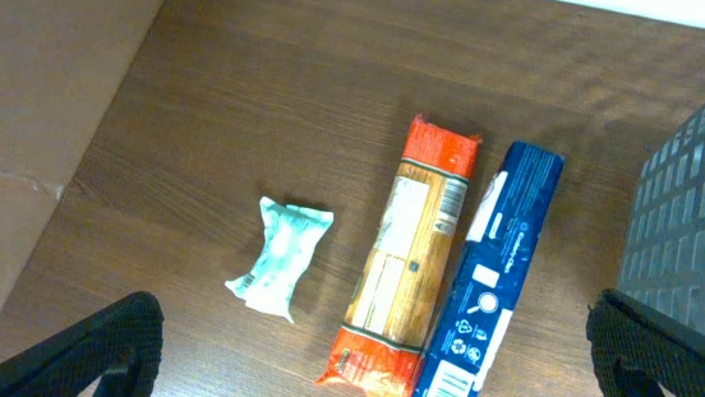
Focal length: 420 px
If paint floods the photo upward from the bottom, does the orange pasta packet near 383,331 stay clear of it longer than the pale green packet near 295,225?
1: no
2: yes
1
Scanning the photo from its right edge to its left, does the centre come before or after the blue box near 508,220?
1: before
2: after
2
